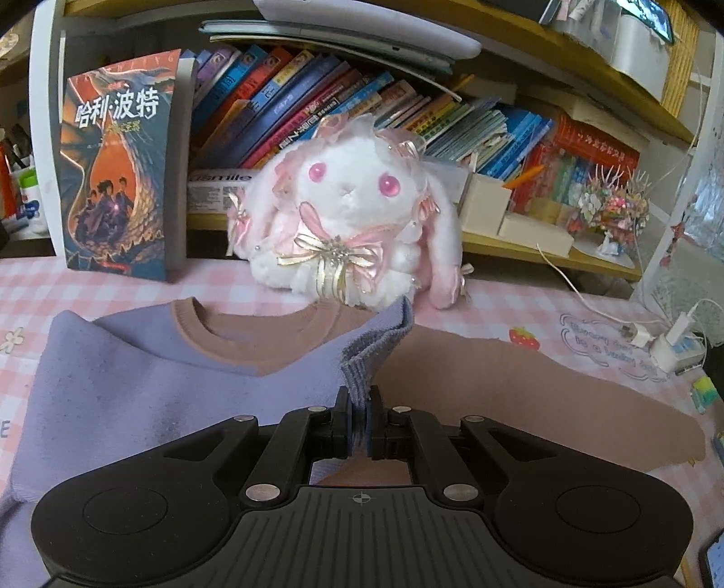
[INFO] point (510, 168) depth value (cm): 40.5
[INFO] point (612, 445) depth value (cm): 22.3
[INFO] closer one (point (451, 190), point (311, 437)): point (311, 437)
[INFO] estimated depth of point (260, 238) (cm): 29.7
[INFO] deeper object, point (189, 430) vs point (193, 45): point (193, 45)
[INFO] point (189, 430) / point (451, 190) distance (cm): 38.9
